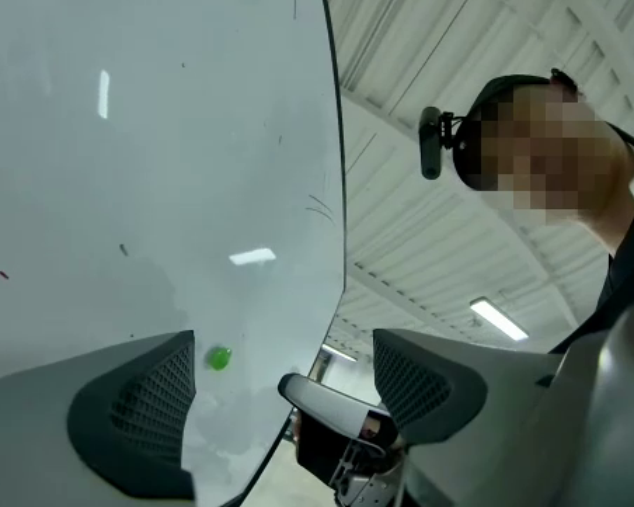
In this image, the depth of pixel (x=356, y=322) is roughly 402.4 cm.
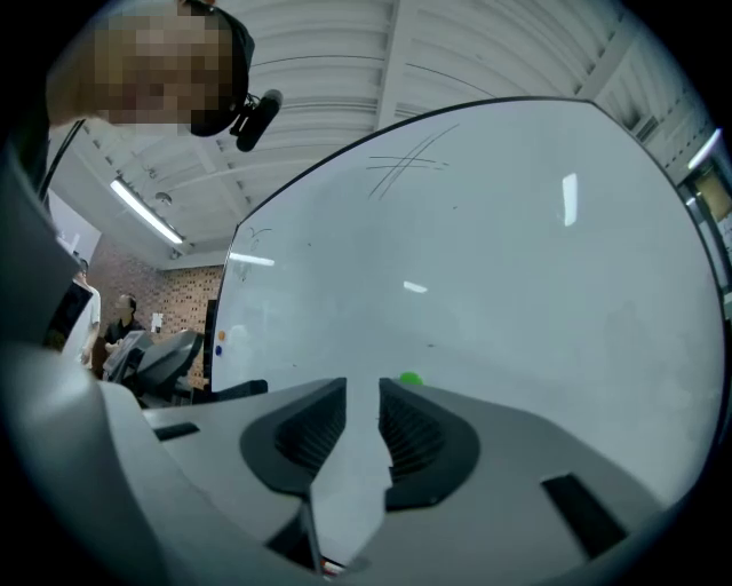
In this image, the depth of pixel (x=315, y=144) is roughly 124.0 cm.
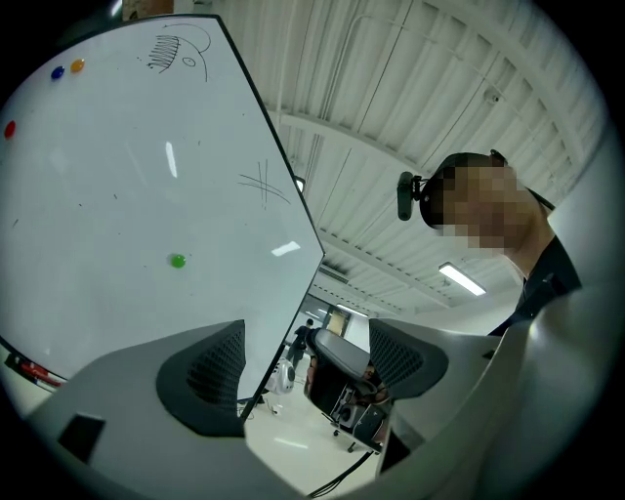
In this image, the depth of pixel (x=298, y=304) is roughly 74.6 cm.
